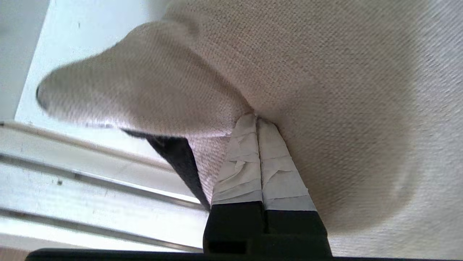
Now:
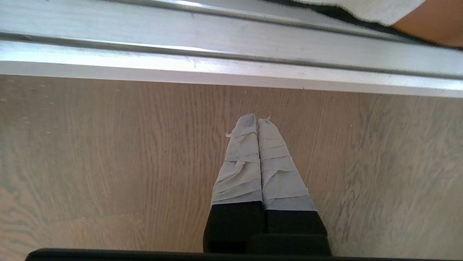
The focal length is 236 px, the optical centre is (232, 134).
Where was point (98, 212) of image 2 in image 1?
out of view
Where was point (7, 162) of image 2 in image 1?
out of view
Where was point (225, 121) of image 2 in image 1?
out of view
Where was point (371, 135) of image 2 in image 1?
out of view
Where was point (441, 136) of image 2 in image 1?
out of view
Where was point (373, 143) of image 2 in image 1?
out of view
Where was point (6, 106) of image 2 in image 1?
out of view
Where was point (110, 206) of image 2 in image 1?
out of view
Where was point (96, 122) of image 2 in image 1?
out of view
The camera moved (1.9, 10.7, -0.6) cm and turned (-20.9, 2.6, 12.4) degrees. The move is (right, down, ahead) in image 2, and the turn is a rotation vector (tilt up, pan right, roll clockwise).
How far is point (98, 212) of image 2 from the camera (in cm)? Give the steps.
In image 1: out of view, so can't triangulate
Depth ≈ 34.8 cm
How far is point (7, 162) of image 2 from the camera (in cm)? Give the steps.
In image 1: out of view, so can't triangulate
Depth ≈ 28.7 cm
